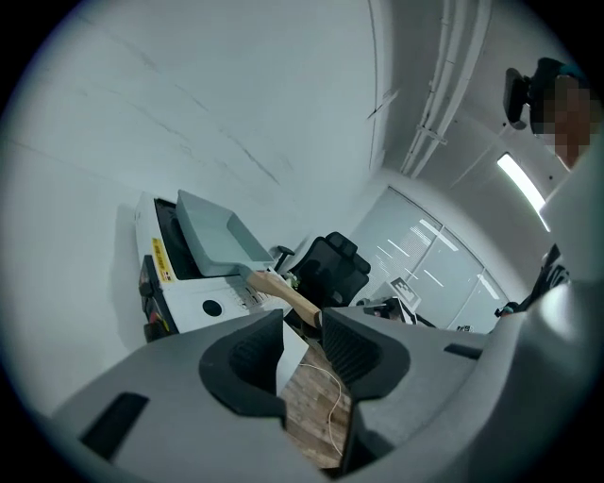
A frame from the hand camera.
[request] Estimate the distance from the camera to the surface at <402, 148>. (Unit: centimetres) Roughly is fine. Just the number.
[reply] 211
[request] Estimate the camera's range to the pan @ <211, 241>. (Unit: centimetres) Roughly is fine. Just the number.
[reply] 27
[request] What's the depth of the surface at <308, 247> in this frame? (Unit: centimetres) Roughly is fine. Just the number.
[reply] 181
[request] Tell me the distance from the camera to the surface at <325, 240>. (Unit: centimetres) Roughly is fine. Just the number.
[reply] 154
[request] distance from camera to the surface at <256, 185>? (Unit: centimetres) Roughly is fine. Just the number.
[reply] 65
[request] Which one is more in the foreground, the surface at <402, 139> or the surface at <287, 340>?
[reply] surface at <287, 340>
